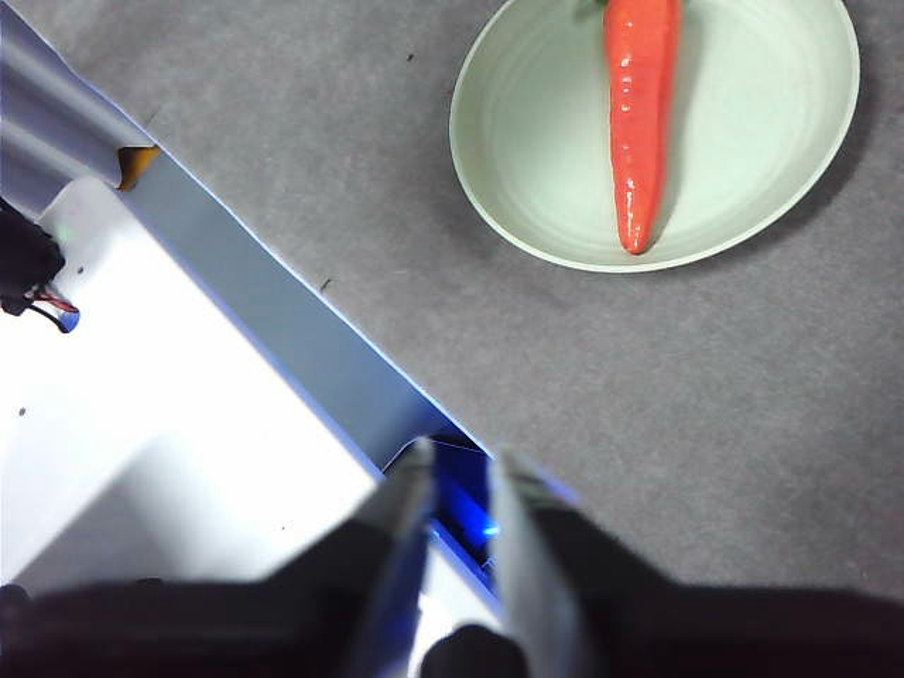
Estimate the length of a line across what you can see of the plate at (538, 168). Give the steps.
True size ~ 19.1 cm
Edges: (451, 136), (843, 136)
Size in pixels = 843 - 451 = 392 px
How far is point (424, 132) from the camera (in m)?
0.388
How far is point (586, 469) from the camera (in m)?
0.304
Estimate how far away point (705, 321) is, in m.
0.304
